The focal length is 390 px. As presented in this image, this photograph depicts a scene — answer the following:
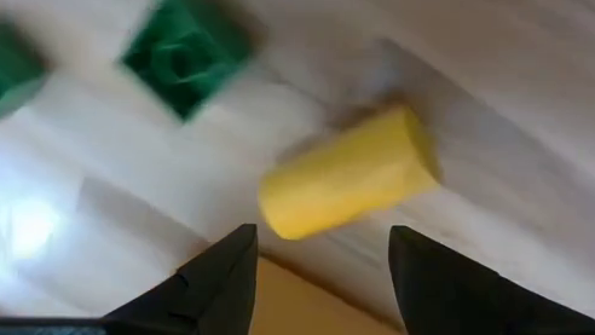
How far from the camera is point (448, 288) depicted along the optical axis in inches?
2.88

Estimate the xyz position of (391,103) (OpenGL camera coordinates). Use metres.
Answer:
(0.034, 0.023, -0.143)

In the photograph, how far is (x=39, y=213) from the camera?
22.3cm

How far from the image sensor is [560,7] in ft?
0.39

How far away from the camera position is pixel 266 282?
17.9 cm

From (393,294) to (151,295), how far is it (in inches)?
5.97

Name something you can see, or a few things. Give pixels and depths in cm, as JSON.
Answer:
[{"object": "loose yellow block", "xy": [348, 172], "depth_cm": 13.0}]

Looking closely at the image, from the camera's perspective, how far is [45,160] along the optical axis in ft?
0.65

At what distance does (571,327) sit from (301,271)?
0.15m

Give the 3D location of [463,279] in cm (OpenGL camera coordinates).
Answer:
(3.0, -2.0, -7.1)

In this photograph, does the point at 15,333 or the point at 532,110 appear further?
the point at 532,110

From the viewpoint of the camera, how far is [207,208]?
19.0 centimetres

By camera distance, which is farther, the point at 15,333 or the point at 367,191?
the point at 367,191

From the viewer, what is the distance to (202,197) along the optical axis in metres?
0.19

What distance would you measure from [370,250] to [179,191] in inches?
3.75

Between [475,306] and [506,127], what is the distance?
9.4cm

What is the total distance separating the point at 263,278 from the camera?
180mm

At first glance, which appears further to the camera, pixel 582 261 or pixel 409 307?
pixel 582 261
